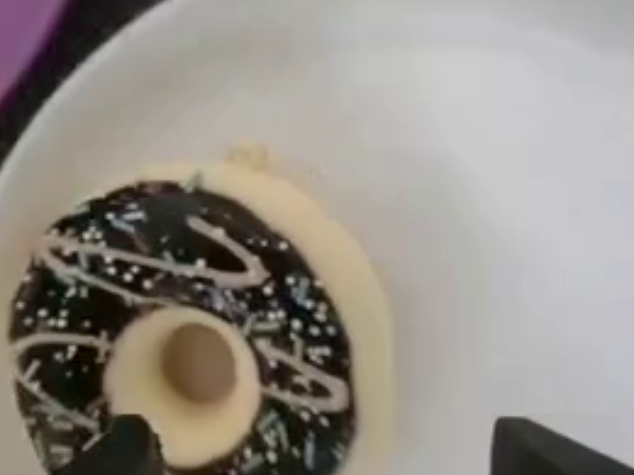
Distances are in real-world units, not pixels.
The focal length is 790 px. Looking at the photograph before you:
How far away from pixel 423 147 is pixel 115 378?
0.253 ft

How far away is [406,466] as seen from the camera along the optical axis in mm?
173

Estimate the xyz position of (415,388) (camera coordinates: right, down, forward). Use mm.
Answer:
(21, 33, 172)

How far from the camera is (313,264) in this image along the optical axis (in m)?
0.145

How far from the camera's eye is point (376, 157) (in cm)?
16.6

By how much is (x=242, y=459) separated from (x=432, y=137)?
0.074m

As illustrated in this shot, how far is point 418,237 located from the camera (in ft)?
0.551

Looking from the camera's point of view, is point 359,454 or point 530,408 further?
point 530,408

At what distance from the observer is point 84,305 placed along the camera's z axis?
0.491ft

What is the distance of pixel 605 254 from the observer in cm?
16.3

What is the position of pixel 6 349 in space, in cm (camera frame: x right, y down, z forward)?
(-6.7, 2.4, 16.3)

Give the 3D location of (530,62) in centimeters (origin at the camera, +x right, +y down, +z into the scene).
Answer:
(4.0, -3.3, 15.7)

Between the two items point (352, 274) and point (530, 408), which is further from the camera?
point (530, 408)

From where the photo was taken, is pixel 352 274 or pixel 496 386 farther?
pixel 496 386

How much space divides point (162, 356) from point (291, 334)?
0.028 metres

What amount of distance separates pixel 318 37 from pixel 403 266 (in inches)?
1.96

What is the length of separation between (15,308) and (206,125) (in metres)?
0.054

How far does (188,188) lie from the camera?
147 millimetres

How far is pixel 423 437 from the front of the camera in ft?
0.565

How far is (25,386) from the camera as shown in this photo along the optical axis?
5.98 inches
